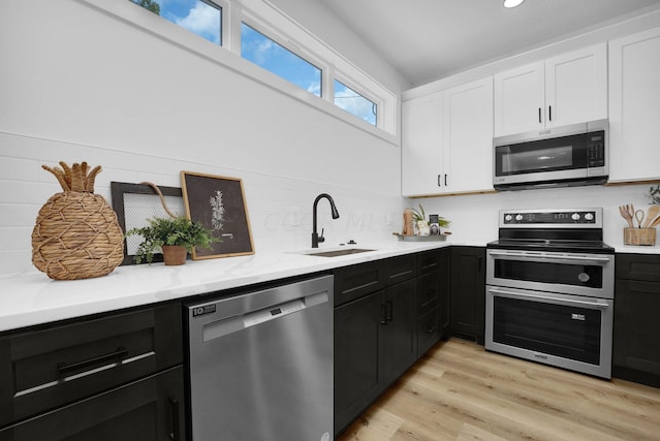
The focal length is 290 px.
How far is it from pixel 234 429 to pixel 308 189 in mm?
1565

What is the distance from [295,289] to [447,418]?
4.22ft

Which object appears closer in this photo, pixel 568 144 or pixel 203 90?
pixel 203 90

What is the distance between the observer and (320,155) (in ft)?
7.72

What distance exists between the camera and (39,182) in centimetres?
110

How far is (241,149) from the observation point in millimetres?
1796

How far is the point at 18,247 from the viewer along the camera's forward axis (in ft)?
3.46

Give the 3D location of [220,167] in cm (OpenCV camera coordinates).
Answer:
(-63, -30, 168)

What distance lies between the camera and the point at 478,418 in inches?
66.4

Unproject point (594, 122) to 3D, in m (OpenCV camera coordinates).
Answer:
(2.12, -0.79, 2.36)

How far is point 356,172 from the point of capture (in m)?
2.75

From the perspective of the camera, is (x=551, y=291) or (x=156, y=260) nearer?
(x=156, y=260)

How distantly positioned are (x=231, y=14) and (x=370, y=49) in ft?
5.24

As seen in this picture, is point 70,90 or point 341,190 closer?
point 70,90

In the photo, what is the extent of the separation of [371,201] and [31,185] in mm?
2387

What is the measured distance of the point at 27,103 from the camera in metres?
1.09

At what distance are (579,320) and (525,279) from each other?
0.43 meters

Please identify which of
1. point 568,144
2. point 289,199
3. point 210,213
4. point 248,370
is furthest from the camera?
point 568,144

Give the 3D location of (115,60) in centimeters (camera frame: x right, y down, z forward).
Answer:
(-94, -70, 129)

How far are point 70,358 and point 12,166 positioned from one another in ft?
2.78

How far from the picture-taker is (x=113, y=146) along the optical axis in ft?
4.22

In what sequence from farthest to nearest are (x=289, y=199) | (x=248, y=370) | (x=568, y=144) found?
(x=568, y=144), (x=289, y=199), (x=248, y=370)

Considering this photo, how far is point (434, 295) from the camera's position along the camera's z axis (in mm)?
2503
